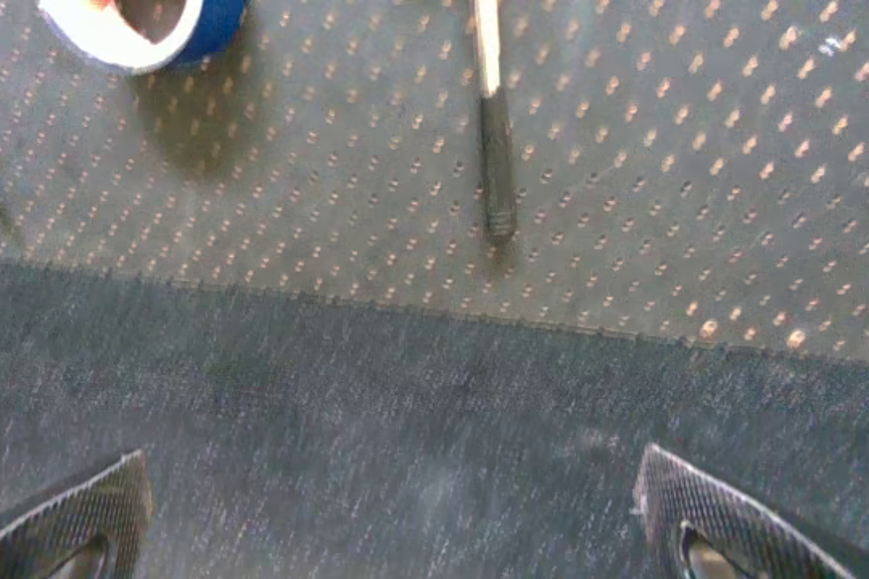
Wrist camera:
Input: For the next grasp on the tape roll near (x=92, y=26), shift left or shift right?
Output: Left, that's it.
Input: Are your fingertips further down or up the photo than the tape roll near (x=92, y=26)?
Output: The fingertips are further down in the photo.
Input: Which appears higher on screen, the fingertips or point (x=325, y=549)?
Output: The fingertips are higher in the photo.
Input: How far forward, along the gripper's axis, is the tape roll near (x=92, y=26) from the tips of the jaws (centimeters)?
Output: Around 23.3 cm to go.
